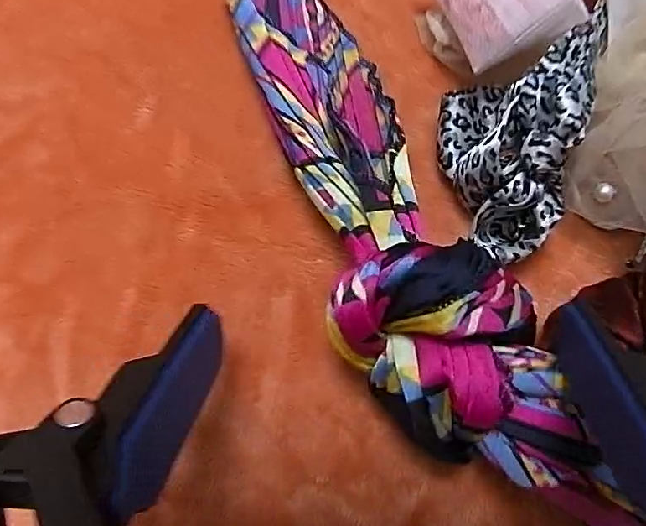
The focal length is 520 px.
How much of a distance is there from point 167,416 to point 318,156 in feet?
0.27

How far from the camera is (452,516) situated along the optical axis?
134mm

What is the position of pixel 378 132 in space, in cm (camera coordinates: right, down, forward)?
(1.6, -3.8, 14.7)

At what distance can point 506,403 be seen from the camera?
0.372 ft

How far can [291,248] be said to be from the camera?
151 millimetres

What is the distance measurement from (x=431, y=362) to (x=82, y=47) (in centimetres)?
16.0

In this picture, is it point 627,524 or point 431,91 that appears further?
point 431,91

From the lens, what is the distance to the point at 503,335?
0.372ft

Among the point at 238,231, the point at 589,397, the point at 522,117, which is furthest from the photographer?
the point at 238,231

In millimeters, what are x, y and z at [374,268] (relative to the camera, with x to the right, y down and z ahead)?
(11, 1, 110)

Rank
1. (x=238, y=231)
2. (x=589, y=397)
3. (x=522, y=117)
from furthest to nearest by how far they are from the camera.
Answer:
(x=238, y=231), (x=522, y=117), (x=589, y=397)

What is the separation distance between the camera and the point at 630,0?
129 mm

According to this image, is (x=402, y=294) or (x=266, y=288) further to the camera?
(x=266, y=288)

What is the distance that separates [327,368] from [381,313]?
0.04 meters

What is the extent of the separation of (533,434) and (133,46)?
0.17 meters

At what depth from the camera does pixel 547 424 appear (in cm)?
11.3

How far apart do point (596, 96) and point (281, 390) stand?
0.12 m

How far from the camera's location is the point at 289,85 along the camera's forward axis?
151mm

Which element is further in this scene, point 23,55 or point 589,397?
point 23,55

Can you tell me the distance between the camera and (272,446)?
5.47 inches

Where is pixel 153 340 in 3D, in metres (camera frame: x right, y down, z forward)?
(-0.049, 0.024, 0.144)

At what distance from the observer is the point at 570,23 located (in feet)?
0.43

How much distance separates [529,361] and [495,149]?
5.8 cm
